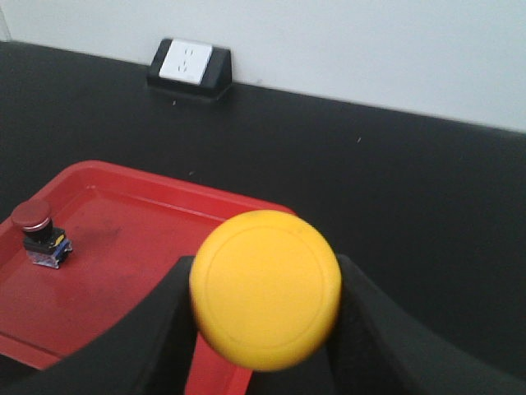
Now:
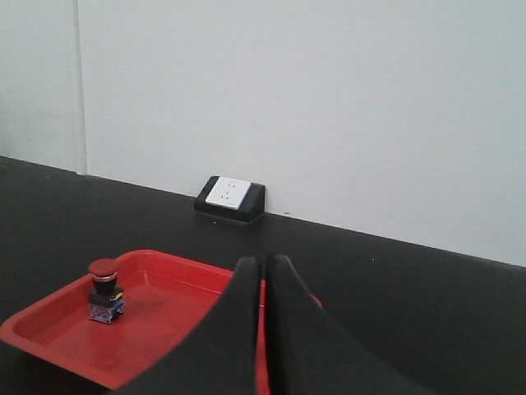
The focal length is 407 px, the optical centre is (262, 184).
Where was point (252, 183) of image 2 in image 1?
[214, 48]
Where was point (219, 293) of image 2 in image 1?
[184, 210]
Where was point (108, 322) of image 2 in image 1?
[56, 267]
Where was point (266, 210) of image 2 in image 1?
[234, 78]
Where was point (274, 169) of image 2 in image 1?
[238, 26]
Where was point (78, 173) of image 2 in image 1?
[1, 38]
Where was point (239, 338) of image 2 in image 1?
on the gripper
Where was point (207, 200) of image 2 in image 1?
[161, 73]
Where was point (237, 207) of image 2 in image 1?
[198, 82]
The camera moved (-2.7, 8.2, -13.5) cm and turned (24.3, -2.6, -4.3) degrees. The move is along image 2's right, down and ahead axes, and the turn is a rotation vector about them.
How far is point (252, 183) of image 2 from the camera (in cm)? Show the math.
In image 1: (214, 48)
Lens distortion: small
Corrected for the turn = (214, 48) rotated by (-24.3, 2.6, 4.3) degrees = (238, 223)
Parallax in y = 223 - 183 = 40 px
Pixels from centre = 223 - 184 = 39 px
Depth = (focal length * move down - pixels from centre * move ahead) / parallax = (407 * 8.2 - 39 * (-13.5)) / 40 = (3337.4 - (-526.5)) / 40 = 3863.9 / 40 = 96.6 cm
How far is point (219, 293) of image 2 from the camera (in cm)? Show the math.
In image 1: (184, 210)
Lens distortion: small
Corrected for the turn = (184, 210) rotated by (-24.3, 2.6, 4.3) degrees = (186, 392)
Parallax in y = 392 - 293 = 99 px
Pixels from centre = 392 - 184 = 208 px
Depth = (focal length * move down - pixels from centre * move ahead) / parallax = (407 * 8.2 - 208 * (-13.5)) / 99 = (3337.4 - (-2808)) / 99 = 6145.4 / 99 = 62.1 cm
